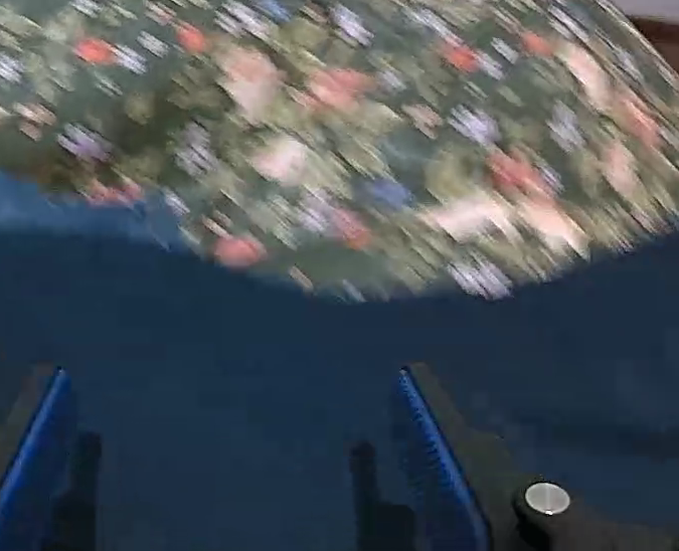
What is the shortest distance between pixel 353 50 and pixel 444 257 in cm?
18.8

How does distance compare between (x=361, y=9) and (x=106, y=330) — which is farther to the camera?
(x=361, y=9)

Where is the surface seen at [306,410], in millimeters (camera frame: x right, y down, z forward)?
(-9, 38, 172)

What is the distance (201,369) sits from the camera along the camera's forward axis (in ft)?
0.559

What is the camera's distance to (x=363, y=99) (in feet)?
1.273

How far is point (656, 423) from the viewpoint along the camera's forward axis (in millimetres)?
215

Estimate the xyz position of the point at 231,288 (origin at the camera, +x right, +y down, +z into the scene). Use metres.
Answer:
(-0.034, 0.004, 0.192)

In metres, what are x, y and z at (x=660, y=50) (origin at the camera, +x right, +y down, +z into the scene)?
(1.049, -0.670, 1.686)

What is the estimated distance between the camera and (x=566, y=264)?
26.9 cm

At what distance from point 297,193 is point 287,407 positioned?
0.703 feet

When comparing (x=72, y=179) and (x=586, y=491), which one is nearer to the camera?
(x=586, y=491)

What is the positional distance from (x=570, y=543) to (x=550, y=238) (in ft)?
0.819

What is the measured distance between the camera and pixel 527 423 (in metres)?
0.197

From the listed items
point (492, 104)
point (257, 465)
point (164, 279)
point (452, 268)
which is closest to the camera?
point (257, 465)

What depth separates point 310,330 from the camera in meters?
0.193

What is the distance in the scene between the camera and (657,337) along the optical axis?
0.235 metres

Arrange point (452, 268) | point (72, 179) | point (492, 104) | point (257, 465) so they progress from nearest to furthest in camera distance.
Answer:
1. point (257, 465)
2. point (452, 268)
3. point (72, 179)
4. point (492, 104)

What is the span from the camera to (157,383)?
164 millimetres

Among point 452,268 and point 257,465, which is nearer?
point 257,465

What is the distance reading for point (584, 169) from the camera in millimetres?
392

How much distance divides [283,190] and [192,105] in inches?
3.04

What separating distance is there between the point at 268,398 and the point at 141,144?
0.234 metres

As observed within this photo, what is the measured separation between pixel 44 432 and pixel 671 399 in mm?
226
